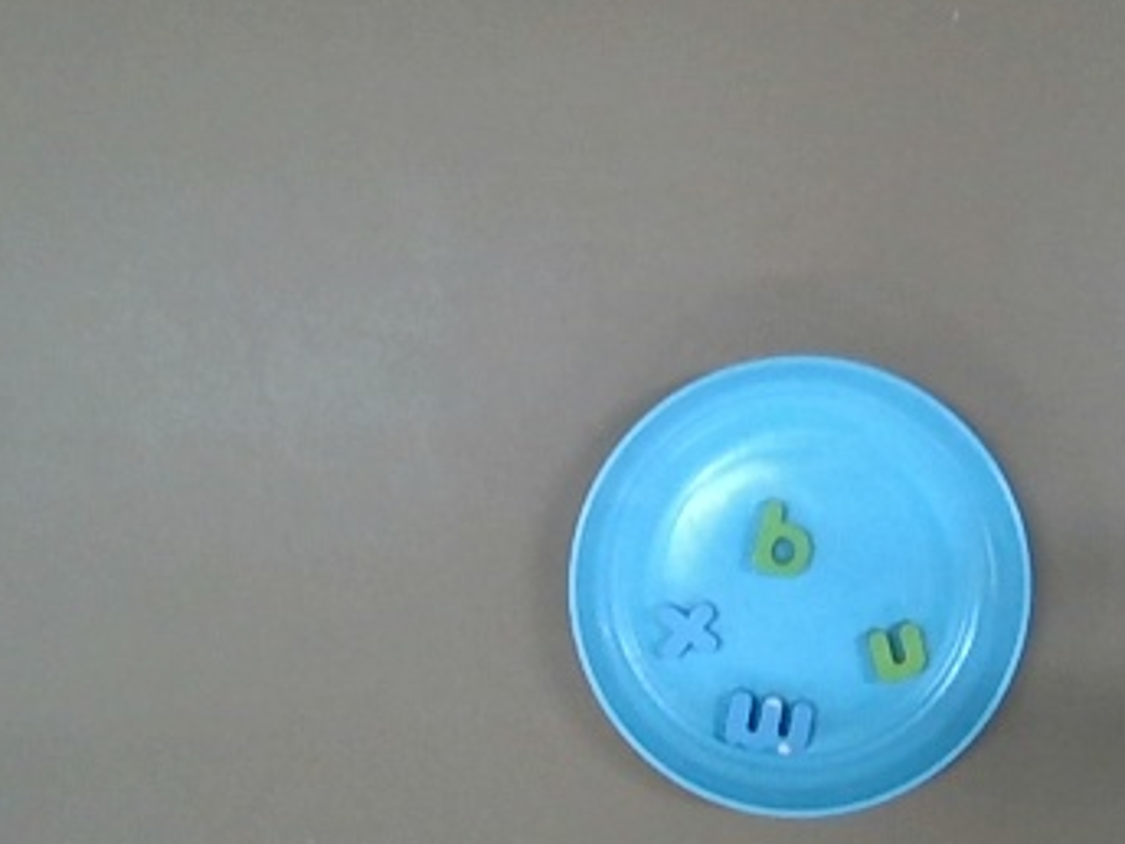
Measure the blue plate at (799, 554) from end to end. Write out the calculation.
Actual size ≈ 19.9 cm
Edge pixels: (570, 587), (1031, 587)
Apparent size = 1031 - 570 = 461 px
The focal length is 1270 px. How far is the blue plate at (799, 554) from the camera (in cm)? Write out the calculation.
Depth = focal length · actual size / apparent size = 1270 · 19.9 / 461 = 54.8 cm
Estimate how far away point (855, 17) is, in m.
0.571
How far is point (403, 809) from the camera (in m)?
0.571
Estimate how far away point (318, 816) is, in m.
0.571
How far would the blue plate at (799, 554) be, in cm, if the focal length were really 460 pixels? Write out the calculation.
Depth = focal length · actual size / apparent size = 460 · 19.9 / 461 = 19.9 cm
